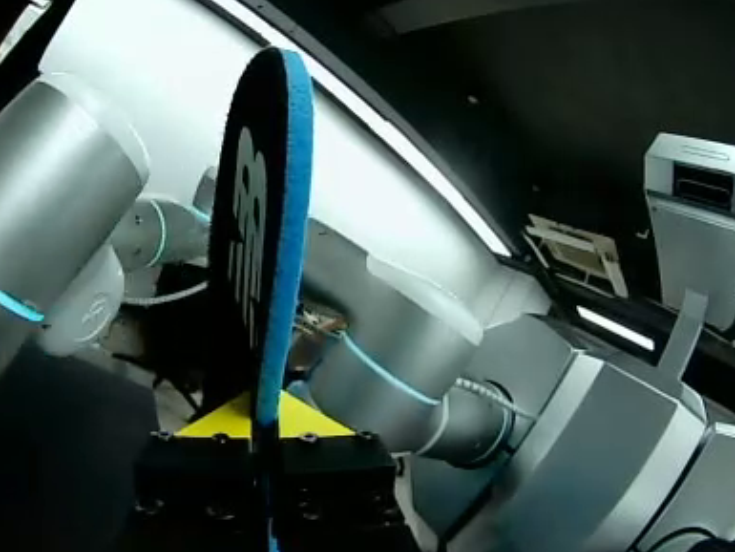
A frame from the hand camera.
<question>Point x=558, y=35 is how far from the camera? Tell me briefly.</question>
<answer>Looking through the camera, point x=558, y=35 is about 2.13 m away.</answer>
<question>Point x=319, y=42 is how far from the camera? Tell me briefly.</question>
<answer>Looking through the camera, point x=319, y=42 is about 2.72 m away.</answer>
<question>Point x=367, y=155 is how far from the camera? Tell me briefly.</question>
<answer>Looking through the camera, point x=367, y=155 is about 3.72 m away.</answer>
<question>Point x=136, y=41 is how far from the camera? Tell me briefly.</question>
<answer>Looking through the camera, point x=136, y=41 is about 2.23 m away.</answer>
<question>Point x=377, y=169 is how far from the camera? Tell me briefly.</question>
<answer>Looking through the camera, point x=377, y=169 is about 3.83 m away.</answer>
<question>Point x=60, y=65 is how far from the camera? Tell me briefly.</question>
<answer>Looking through the camera, point x=60, y=65 is about 1.95 m away.</answer>
<question>What is the Euclidean distance between point x=319, y=42 and point x=136, y=41? Tell me briefly.</question>
<answer>The real-world distance between point x=319, y=42 and point x=136, y=41 is approximately 1.42 m.</answer>
